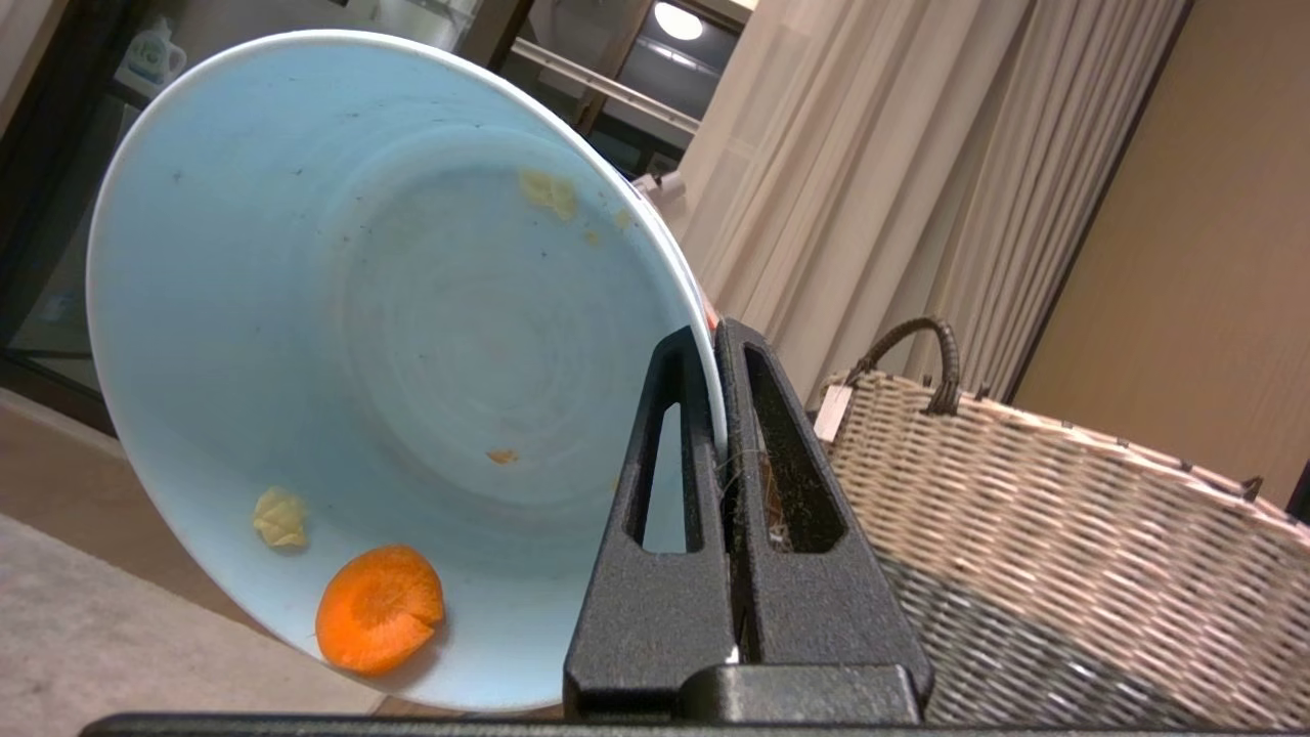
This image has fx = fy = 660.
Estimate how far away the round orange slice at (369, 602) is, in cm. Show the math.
Actual span ≈ 2.8 cm
Endpoints: (342, 569), (414, 655)
Span in the image = √((414 − 342)² + (655 − 569)²) = 112 px
Depth = focal length × actual span ÷ span in the image = 660 × 2.8 ÷ 112 = 16.5 cm
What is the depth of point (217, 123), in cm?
13.1
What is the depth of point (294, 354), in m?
0.173
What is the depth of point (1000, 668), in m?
0.460
